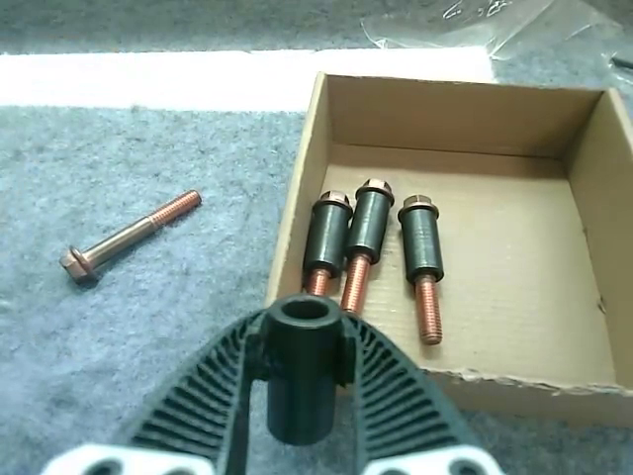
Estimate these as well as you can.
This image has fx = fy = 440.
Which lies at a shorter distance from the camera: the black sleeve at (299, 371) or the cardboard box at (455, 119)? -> The black sleeve
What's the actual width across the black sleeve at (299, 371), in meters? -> Approx. 0.021 m
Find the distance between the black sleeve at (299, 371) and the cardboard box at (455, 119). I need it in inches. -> Approx. 7.3 in
